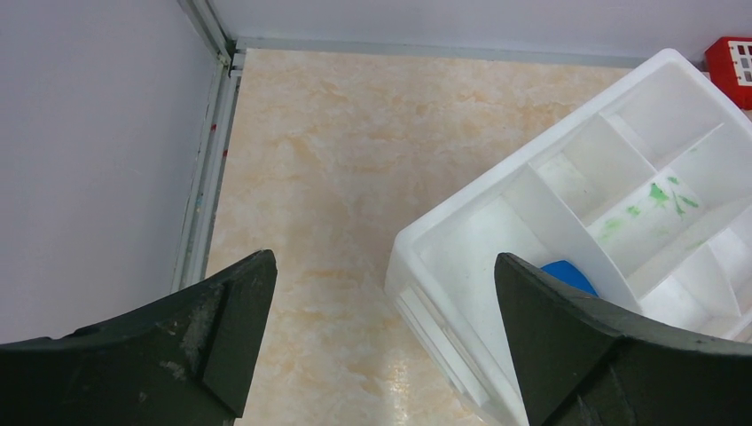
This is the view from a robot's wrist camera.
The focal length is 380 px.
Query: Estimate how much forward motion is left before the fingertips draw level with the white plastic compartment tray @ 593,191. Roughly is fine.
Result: Around 12 cm forward.
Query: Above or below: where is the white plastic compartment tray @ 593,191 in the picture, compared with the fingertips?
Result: In the picture, the white plastic compartment tray @ 593,191 is above the fingertips.
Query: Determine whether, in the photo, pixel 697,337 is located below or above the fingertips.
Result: In the photo, pixel 697,337 is below the fingertips.
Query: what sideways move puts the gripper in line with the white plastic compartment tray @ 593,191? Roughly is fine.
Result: Close to 16 cm right.
